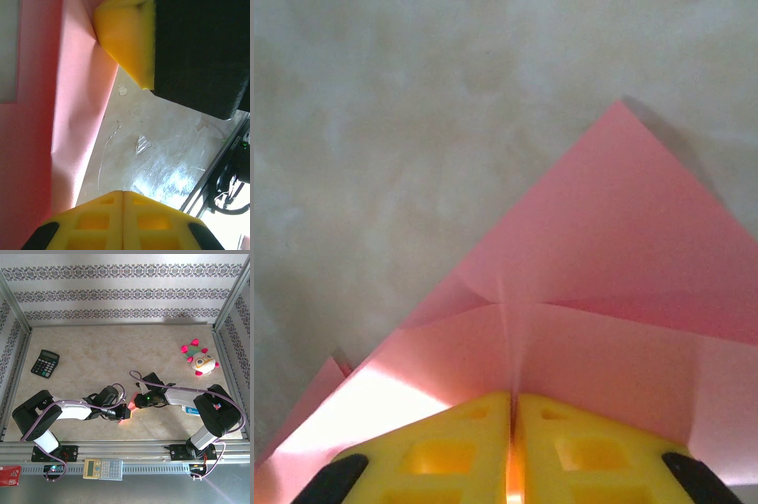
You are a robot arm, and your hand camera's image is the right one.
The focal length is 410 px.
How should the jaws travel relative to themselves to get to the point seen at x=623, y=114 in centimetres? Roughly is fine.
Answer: Right: 2cm, up: 6cm, forward: 1cm.
